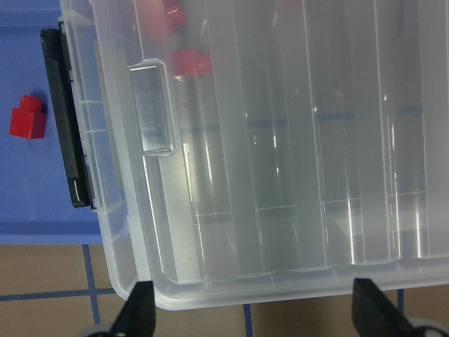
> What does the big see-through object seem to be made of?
It seems to be made of clear plastic.
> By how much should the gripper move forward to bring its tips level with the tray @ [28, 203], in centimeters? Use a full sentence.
The axial distance from the jaws to the tray @ [28, 203] is 32.1cm.
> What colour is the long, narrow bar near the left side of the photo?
The long, narrow bar is black.
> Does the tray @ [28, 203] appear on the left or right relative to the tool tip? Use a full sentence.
For alignment with the tray @ [28, 203], the direction of travel is left.
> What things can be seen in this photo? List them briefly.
Clear plastic container or lid, red blocks, blue surface, black bar, tan tiles, gripper fingers
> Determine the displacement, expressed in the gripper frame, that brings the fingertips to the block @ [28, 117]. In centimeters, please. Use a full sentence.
The arm brings its fingertips to the block @ [28, 117] by translating the gripper 28.2cm left, 9.6cm up and 28.8cm forward.
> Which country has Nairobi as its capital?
Kenya
